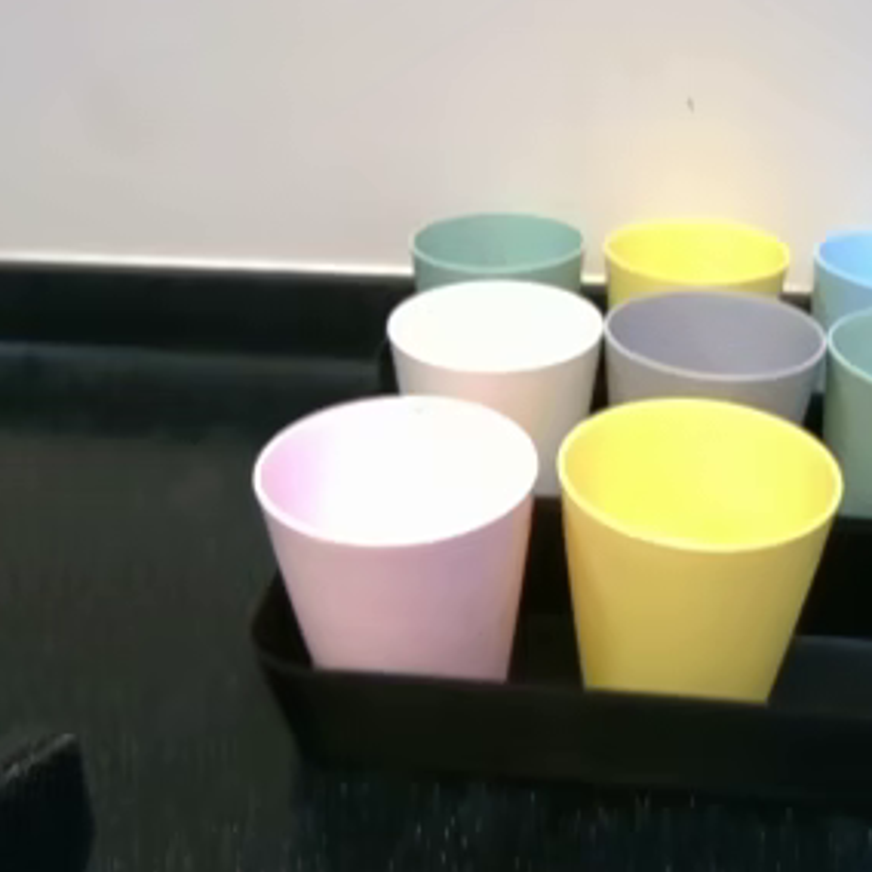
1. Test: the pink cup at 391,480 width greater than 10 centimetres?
No.
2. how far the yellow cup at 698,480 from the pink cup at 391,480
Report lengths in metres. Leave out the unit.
0.104
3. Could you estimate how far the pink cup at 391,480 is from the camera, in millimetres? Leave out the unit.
334
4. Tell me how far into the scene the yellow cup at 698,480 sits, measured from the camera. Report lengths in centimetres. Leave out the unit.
33.7
